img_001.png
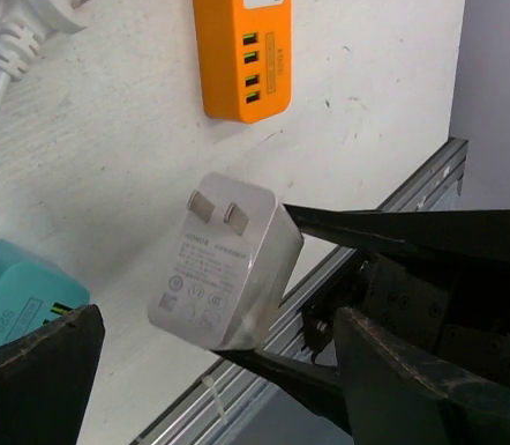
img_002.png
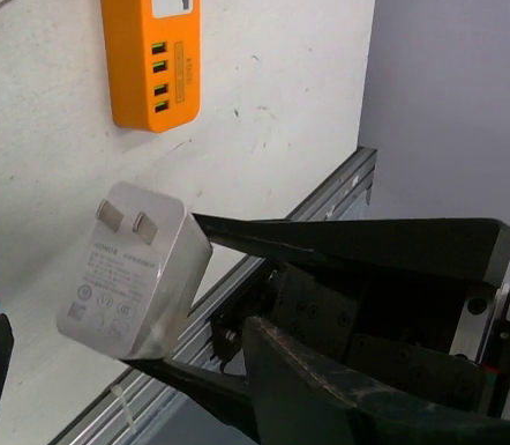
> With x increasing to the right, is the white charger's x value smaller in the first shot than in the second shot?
no
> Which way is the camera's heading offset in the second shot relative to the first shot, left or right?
right
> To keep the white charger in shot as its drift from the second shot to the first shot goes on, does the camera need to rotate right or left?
right
